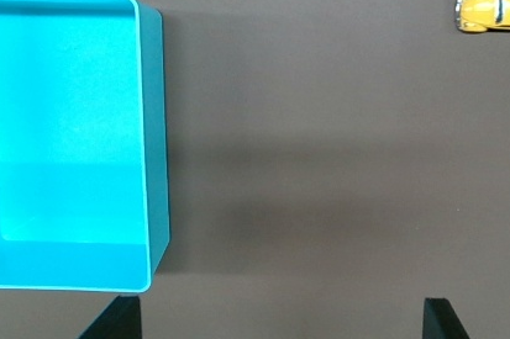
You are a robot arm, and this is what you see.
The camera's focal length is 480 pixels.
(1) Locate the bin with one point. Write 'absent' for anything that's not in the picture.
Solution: (152, 136)
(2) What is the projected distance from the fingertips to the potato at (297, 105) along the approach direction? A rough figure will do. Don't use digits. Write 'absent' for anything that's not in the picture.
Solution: absent
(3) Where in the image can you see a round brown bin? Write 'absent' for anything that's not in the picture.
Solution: absent
